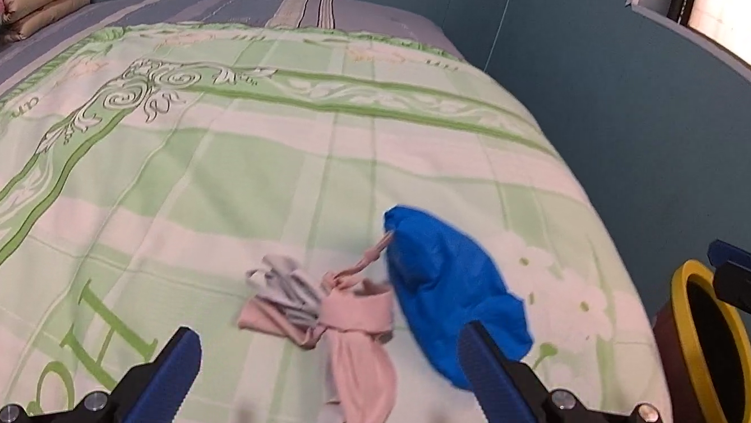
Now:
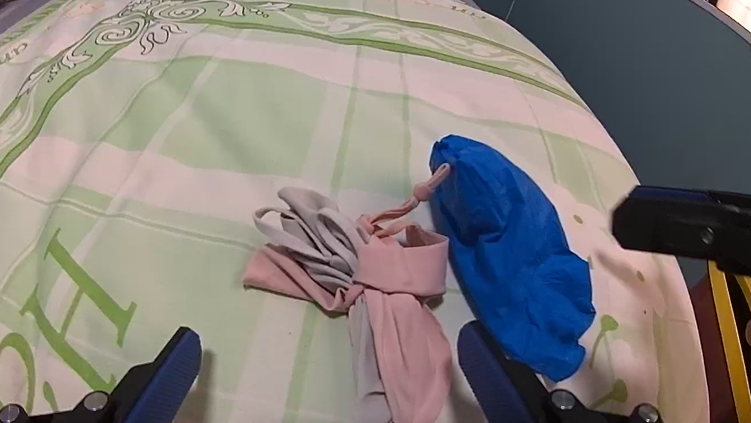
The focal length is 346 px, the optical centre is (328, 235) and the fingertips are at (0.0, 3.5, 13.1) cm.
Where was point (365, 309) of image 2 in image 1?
[326, 343]
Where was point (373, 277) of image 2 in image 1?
[332, 320]
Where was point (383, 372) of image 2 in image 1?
[339, 388]
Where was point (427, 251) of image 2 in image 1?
[374, 299]
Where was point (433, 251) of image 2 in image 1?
[380, 299]
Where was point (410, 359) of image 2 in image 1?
[361, 379]
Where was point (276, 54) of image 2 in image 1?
[263, 126]
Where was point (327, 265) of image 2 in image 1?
[299, 311]
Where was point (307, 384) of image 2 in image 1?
[285, 397]
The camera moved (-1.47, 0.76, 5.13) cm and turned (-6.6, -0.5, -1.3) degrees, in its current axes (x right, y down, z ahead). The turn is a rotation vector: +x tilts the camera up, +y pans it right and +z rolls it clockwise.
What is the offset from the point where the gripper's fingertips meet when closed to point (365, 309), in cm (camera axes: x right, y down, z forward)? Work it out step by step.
Match in image 1: (326, 343)
Lens distortion: small
Without the rotation = (326, 343) rotated by (6.6, 0.5, 1.3) degrees = (327, 301)
Shift in x = 327 − 365 = -38 px
Pixels from centre = 327 − 328 = -1 px
Depth = (focal length × move right − pixels from centre × move ahead) ÷ shift = (346 × (-1.47) − (-1) × 5.13) ÷ (-38) = (-508.62 − (-5.13)) ÷ (-38) = -503.49 ÷ (-38) = 13.2 cm
Right of the camera = (x − centre x) × depth ÷ focal length = (365 − 328) × 13.2 ÷ 346 = 1.4 cm
Down from the camera = (y − centre y) × depth ÷ focal length = (309 − 235) × 13.2 ÷ 346 = 2.8 cm
Offset = (right, down, depth) − fingertips = (1.4, 2.8, 13.2) − (0.0, 3.5, 13.1) = (1.4, -0.7, 0.1) cm
Between the fingers? yes
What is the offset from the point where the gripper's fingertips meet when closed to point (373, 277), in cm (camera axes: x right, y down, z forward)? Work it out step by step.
Match in image 1: (332, 320)
Lens distortion: small
Without the rotation = (332, 320) rotated by (6.6, 0.5, 1.3) degrees = (333, 279)
Shift in x = 333 − 373 = -40 px
Pixels from centre = 333 − 328 = 5 px
Depth = (focal length × move right − pixels from centre × move ahead) ÷ shift = (346 × (-1.47) − 5 × 5.13) ÷ (-40) = (-508.62 − 25.65) ÷ (-40) = -534.27 ÷ (-40) = 13.4 cm
Right of the camera = (x − centre x) × depth ÷ focal length = (373 − 328) × 13.4 ÷ 346 = 1.7 cm
Down from the camera = (y − centre y) × depth ÷ focal length = (277 − 235) × 13.4 ÷ 346 = 1.6 cm
Offset = (right, down, depth) − fingertips = (1.7, 1.6, 13.4) − (0.0, 3.5, 13.1) = (1.7, -1.9, 0.3) cm
Between the fingers? maybe
